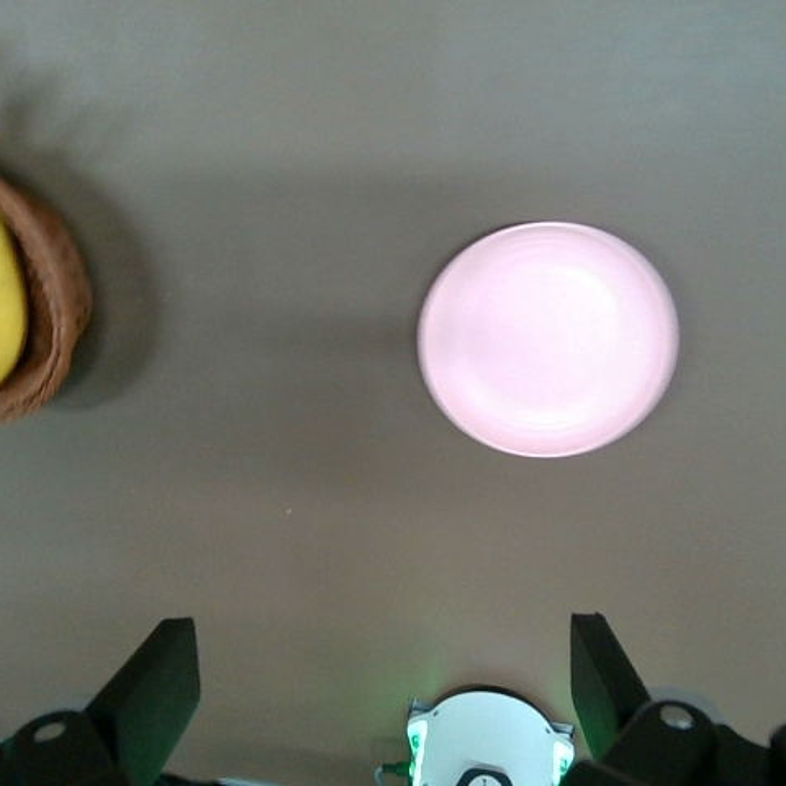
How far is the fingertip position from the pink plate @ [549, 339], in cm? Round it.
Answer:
38
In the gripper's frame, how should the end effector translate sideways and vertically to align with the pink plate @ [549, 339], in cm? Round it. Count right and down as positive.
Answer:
(11, -6)
